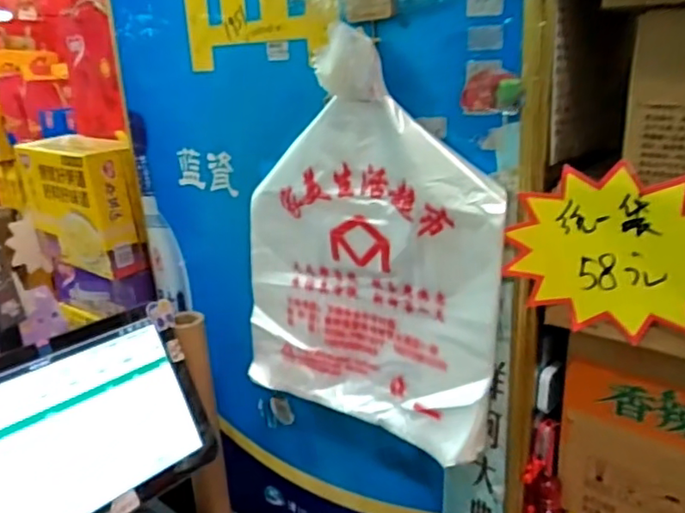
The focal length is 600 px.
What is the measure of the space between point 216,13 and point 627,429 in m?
0.63

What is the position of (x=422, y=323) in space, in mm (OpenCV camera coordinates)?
(80, 67, 601)

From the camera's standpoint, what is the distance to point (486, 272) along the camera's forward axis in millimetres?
540

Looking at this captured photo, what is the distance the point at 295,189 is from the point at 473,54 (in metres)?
0.23

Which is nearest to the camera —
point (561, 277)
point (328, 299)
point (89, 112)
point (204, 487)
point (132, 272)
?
point (561, 277)

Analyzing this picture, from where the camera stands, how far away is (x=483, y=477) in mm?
638

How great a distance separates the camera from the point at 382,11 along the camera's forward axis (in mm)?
555

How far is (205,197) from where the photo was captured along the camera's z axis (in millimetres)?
810

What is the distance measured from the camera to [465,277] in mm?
557

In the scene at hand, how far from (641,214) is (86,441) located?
1.870ft

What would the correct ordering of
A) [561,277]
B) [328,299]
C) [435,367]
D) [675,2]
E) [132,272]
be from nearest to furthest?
[675,2] < [561,277] < [435,367] < [328,299] < [132,272]

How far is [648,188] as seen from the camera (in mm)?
457

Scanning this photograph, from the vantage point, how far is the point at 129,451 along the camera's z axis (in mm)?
647

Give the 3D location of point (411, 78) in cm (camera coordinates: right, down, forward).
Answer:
(6.5, -16.6, 55.9)

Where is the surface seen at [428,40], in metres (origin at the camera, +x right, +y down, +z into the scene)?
(0.078, -0.196, 0.542)

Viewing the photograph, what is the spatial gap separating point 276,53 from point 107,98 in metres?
0.55

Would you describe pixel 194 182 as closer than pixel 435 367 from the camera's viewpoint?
No

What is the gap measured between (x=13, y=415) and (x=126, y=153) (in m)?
0.47

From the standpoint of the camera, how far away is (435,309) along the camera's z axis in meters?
0.59

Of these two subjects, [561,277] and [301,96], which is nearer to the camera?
[561,277]

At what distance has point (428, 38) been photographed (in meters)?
0.54

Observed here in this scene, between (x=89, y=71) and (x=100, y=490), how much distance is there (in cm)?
75.2
